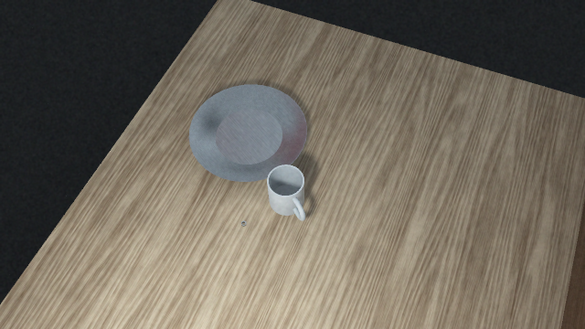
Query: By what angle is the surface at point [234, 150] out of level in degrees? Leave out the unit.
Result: 0
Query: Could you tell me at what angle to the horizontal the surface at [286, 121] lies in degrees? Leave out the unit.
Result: 20
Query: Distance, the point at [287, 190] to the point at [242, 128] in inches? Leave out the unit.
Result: 7.1
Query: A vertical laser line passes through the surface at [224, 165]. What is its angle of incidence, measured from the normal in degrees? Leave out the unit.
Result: 22
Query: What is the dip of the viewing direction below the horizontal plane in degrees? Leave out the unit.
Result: 59
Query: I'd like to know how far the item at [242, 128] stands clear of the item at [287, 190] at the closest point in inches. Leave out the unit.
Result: 0.5
